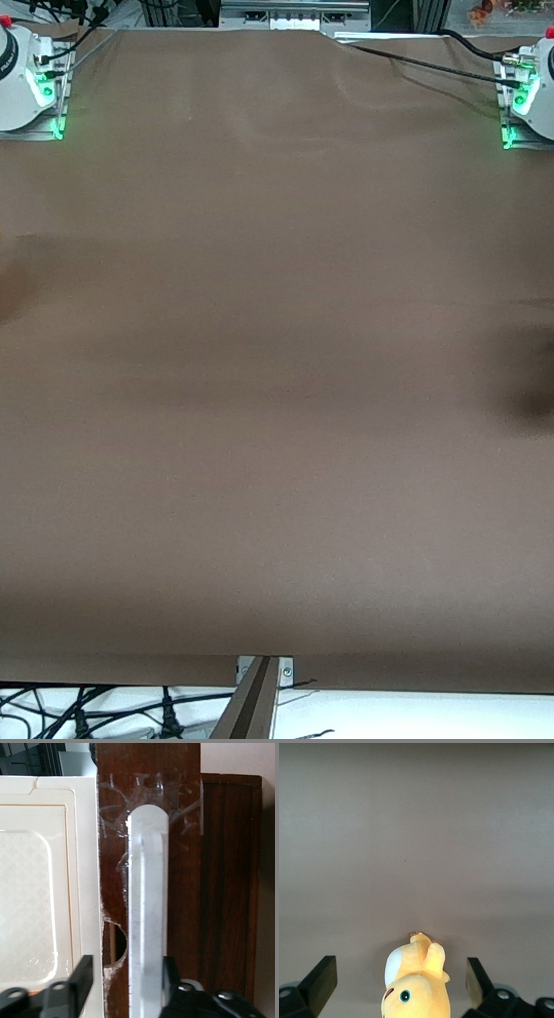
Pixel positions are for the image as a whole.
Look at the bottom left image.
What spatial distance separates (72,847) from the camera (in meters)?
0.292

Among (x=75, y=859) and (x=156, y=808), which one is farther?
(x=75, y=859)

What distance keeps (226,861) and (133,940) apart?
0.672 ft

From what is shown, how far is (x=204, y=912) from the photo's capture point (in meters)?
0.304

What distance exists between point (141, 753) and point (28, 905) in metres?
0.236

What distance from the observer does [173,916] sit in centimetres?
18.3

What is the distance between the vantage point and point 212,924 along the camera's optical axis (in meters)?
0.306

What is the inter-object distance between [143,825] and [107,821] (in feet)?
0.125

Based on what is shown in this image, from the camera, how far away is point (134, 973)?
0.500ft

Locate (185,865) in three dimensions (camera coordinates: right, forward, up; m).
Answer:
(0.039, 0.180, 0.012)

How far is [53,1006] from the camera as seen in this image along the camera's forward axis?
0.298ft

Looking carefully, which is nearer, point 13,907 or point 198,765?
point 198,765

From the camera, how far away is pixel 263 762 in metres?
0.279

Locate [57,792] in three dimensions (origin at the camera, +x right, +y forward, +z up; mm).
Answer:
(-103, 287, 113)

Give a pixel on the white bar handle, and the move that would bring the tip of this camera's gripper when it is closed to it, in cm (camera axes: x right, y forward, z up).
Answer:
[147, 914], offset (1.6, -1.4, 3.2)

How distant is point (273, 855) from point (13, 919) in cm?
34.2

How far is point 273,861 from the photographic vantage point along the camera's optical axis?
26.6 cm
